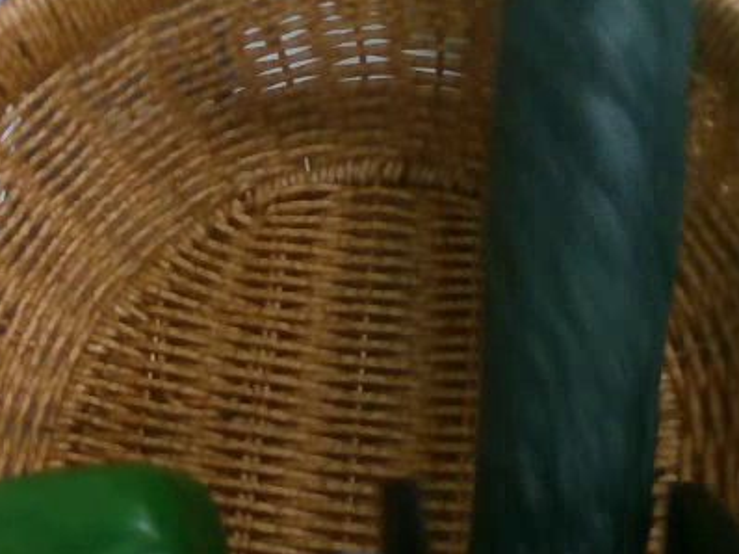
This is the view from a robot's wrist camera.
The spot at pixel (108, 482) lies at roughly 25 centimeters from the camera.
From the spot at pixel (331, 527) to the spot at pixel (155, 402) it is 7 centimeters.
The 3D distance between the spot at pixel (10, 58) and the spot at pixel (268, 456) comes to 13 centimeters.
